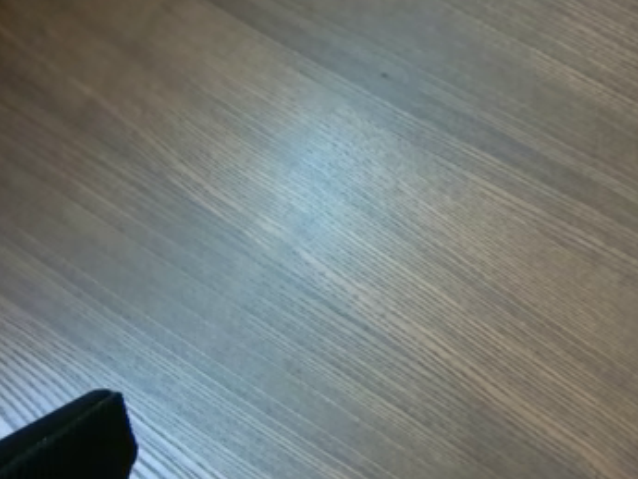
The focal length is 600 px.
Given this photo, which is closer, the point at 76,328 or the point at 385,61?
the point at 385,61

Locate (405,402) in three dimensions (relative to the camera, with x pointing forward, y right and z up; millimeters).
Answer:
(343, 50, -92)

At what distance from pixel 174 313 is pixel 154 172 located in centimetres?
8.8

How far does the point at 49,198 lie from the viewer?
40.7cm

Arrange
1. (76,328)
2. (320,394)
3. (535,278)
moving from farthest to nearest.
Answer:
1. (76,328)
2. (320,394)
3. (535,278)

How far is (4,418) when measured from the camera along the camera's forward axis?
15.63 inches

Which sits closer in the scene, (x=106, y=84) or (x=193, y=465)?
(x=193, y=465)

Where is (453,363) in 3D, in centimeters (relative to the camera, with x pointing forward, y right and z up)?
(33.9, 7.7, -7.1)

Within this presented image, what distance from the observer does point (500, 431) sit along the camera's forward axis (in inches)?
12.96

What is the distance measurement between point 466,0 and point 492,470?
280 millimetres

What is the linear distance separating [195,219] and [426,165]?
14.5cm

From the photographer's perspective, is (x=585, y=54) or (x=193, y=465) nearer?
(x=585, y=54)

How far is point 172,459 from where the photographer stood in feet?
1.216

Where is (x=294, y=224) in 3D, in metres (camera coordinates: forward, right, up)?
(0.369, -0.013, 0.009)

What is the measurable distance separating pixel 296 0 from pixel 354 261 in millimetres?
172

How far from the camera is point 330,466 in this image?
34.9 cm

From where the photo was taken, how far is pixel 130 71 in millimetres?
404

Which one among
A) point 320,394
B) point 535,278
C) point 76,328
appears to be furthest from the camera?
point 76,328

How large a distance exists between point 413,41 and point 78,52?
0.717 ft

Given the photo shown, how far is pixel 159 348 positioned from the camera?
0.379m

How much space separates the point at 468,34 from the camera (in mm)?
356

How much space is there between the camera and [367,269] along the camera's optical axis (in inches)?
14.01

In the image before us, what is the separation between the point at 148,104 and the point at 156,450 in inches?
8.26
